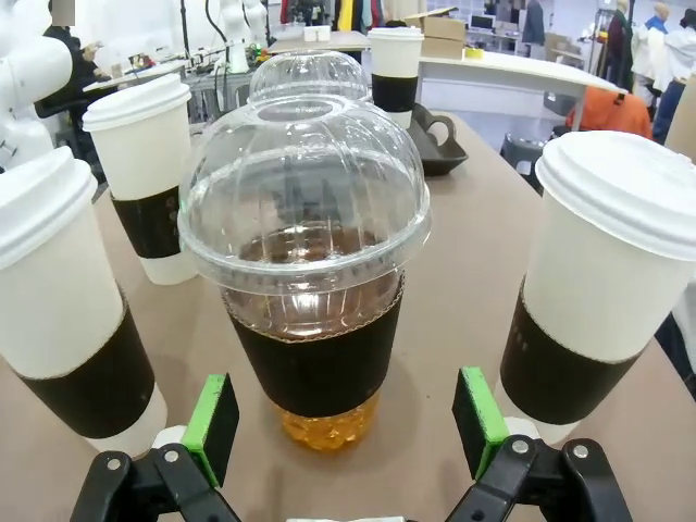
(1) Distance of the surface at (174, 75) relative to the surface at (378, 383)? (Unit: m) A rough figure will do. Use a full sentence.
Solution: The distance separating the surface at (378, 383) and the surface at (174, 75) is roughly 0.27 m.
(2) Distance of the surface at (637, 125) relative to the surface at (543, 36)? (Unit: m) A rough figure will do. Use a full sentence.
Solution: The distance separating the surface at (543, 36) and the surface at (637, 125) is roughly 4.39 m.
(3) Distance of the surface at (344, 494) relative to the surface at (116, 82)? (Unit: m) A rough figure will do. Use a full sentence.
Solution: The distance separating the surface at (116, 82) and the surface at (344, 494) is roughly 2.31 m.
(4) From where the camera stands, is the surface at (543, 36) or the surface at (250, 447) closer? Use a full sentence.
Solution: Out of the surface at (543, 36) and the surface at (250, 447), closest to the camera is the surface at (250, 447).
